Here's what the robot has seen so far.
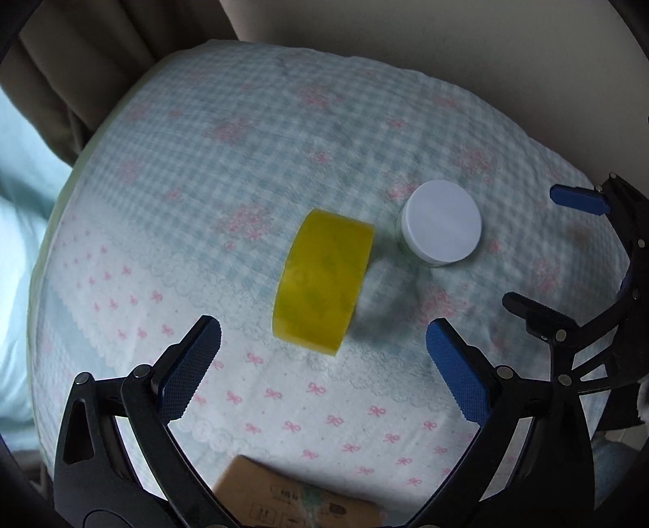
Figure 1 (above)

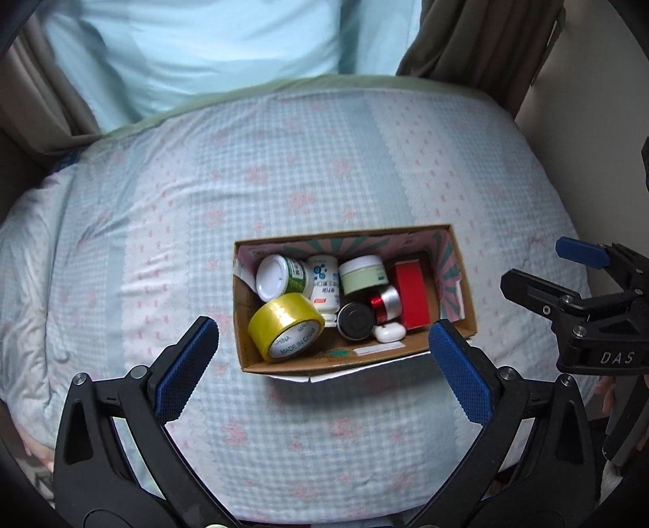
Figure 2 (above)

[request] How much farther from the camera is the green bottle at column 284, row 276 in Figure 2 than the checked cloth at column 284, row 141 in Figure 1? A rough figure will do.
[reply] 10cm.
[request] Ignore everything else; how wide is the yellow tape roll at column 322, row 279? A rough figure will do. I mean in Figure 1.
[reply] 4cm.
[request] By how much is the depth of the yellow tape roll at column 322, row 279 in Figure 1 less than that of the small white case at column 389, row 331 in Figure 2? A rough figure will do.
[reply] 22cm.
